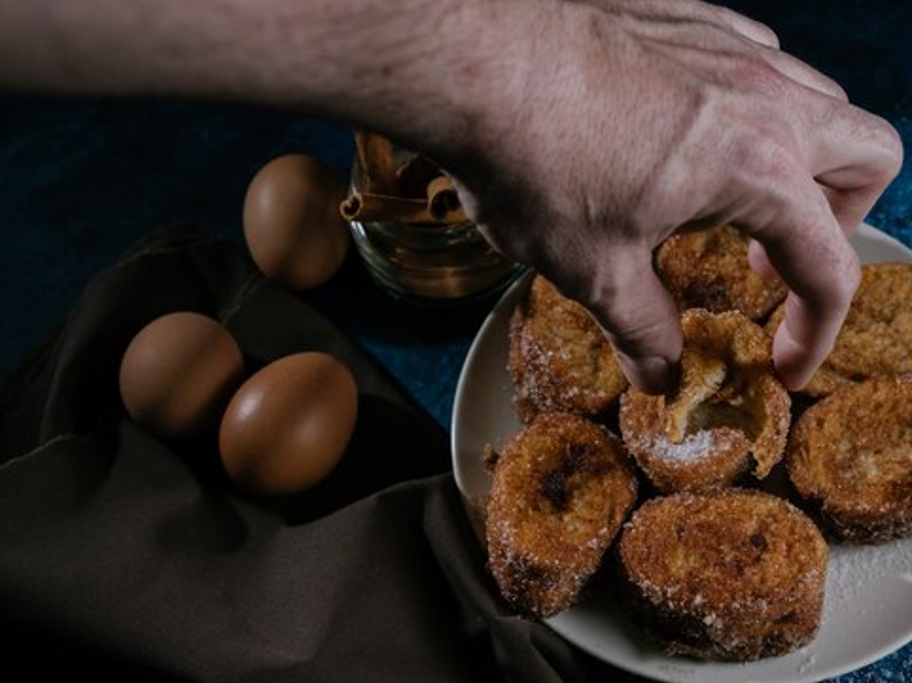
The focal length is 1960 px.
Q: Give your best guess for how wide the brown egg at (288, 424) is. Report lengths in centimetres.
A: approx. 4.5 cm
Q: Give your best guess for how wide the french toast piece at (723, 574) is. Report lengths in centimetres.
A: approx. 7.4 cm
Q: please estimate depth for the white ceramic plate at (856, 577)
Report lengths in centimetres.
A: approx. 71.4 cm
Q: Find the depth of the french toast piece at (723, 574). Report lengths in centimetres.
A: approx. 68.8 cm
